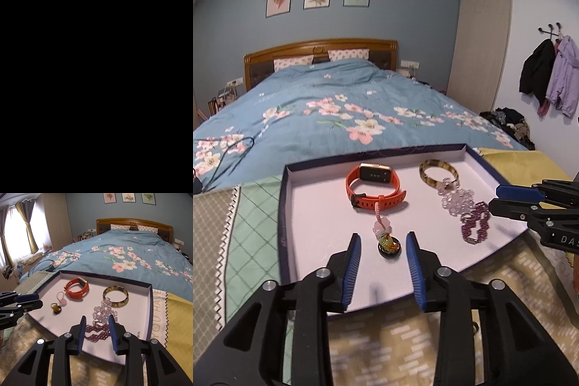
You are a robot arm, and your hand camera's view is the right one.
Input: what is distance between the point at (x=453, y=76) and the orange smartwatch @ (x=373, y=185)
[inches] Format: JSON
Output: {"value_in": 103.8}
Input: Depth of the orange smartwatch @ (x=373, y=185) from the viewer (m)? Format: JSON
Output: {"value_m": 0.239}
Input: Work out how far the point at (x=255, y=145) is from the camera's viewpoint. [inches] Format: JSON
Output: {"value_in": 16.1}
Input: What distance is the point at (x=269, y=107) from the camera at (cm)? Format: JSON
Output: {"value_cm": 63.4}
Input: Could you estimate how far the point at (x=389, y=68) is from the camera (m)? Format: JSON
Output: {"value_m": 1.794}
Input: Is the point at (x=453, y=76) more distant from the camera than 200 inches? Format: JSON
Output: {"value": false}
